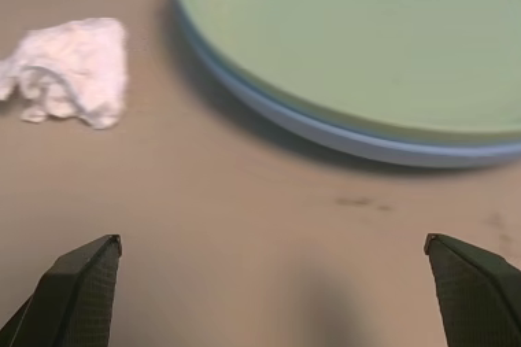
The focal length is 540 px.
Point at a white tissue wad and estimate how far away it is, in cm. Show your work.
Location: (66, 67)
Endpoints: (45, 29), (45, 120)
Size in the image = 120 - 29 = 91 px
True size ≈ 3.6 cm
Depth = focal length * true size / size in the image = 540 * 3.6 / 91 = 21.4 cm
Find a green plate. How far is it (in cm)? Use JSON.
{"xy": [417, 17], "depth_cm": 24.8}
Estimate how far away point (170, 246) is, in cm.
18.9
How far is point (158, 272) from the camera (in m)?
0.183
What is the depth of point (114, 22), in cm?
22.2
